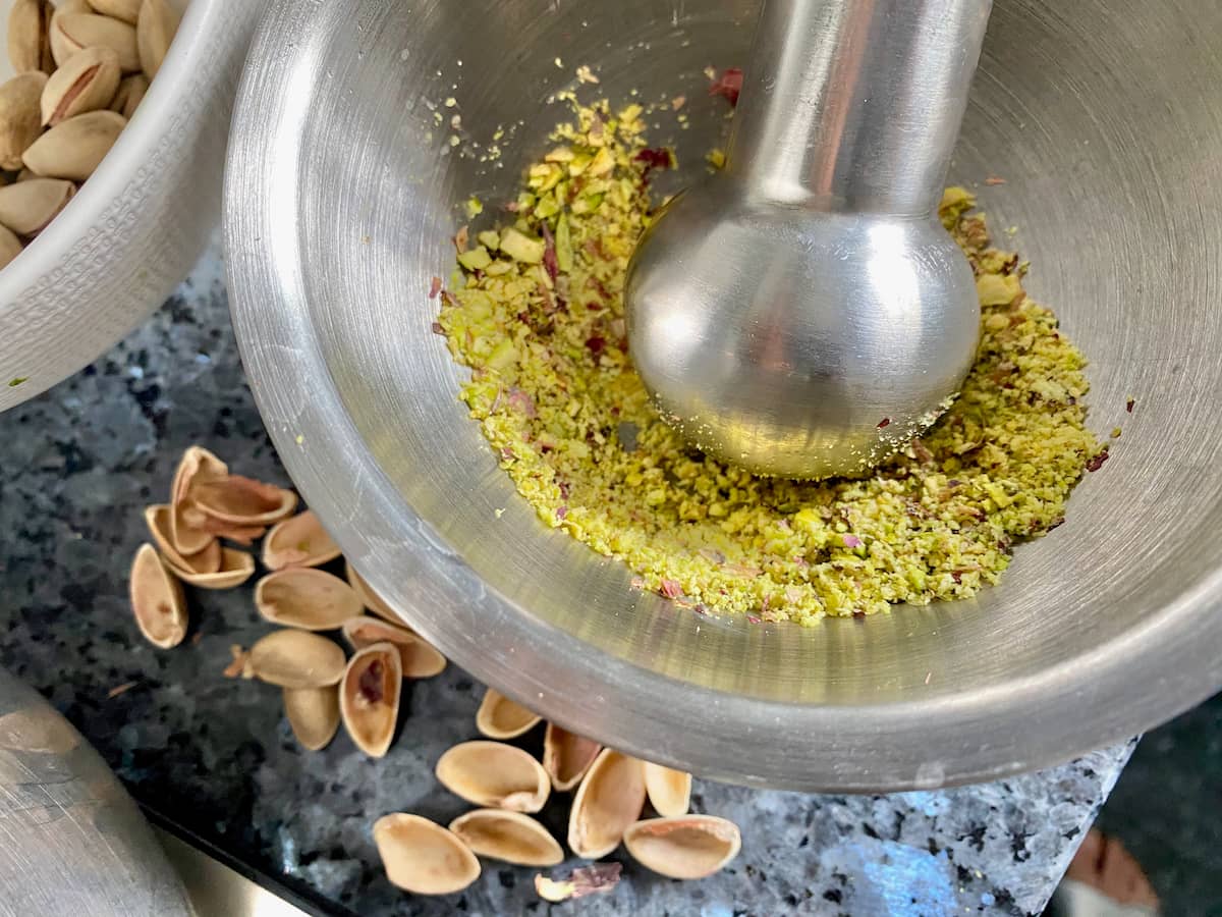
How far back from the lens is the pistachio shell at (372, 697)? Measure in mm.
About 243 millimetres.
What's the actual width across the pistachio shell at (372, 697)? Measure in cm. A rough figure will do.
About 1 centimetre.
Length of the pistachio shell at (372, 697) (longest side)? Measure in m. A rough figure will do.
About 0.02 metres.
